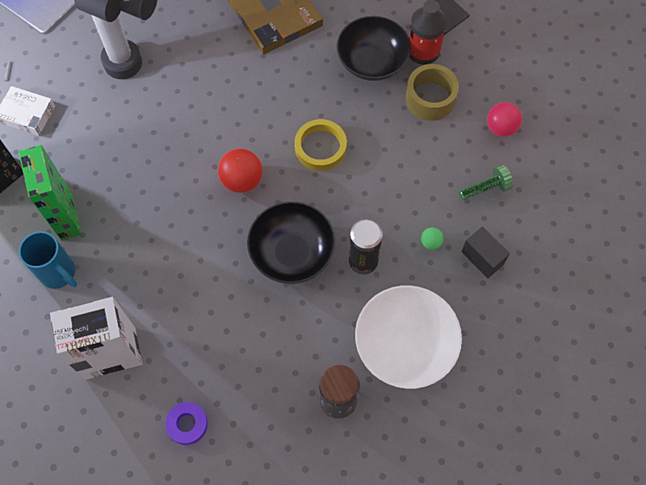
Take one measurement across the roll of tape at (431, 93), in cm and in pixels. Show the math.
Physical span ≈ 10.8 cm
Endpoints: (425, 118), (438, 64)
Apparent span = √((438 - 425)² + (118 - 64)²) = 56 px
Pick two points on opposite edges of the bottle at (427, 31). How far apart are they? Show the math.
Physical span ≈ 6.5 cm
Endpoints: (410, 28), (443, 35)
Apparent span = √((443 - 410)² + (35 - 28)²) = 34 px
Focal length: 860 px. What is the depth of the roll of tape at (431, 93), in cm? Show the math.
Distance from the camera = focal length · physical span / apparent span = 860 · 10.8 / 56 = 165.9 cm
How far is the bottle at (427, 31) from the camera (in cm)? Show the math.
Distance from the camera = focal length · physical span / apparent span = 860 · 6.5 / 34 = 164.4 cm
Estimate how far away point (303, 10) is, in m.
1.730
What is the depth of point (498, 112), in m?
1.597
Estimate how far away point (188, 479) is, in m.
1.404
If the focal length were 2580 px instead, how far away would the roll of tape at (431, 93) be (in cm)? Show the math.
Distance from the camera = focal length · physical span / apparent span = 2580 · 10.8 / 56 = 497.6 cm
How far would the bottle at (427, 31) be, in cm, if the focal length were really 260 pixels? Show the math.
Distance from the camera = focal length · physical span / apparent span = 260 · 6.5 / 34 = 49.7 cm
